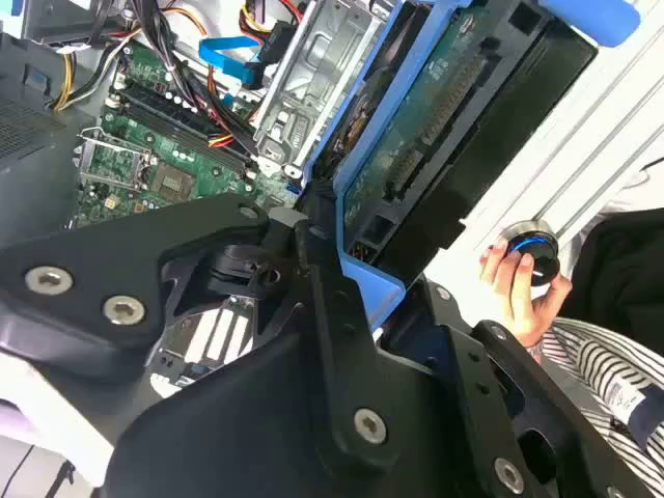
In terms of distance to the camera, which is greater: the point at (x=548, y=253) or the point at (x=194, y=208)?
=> point at (x=548, y=253)
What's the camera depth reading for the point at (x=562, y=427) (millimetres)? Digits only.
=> 93
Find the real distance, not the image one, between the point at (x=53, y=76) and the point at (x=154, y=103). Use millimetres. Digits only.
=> 115
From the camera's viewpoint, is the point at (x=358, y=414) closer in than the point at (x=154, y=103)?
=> yes
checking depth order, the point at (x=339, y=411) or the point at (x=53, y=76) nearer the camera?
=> point at (x=339, y=411)
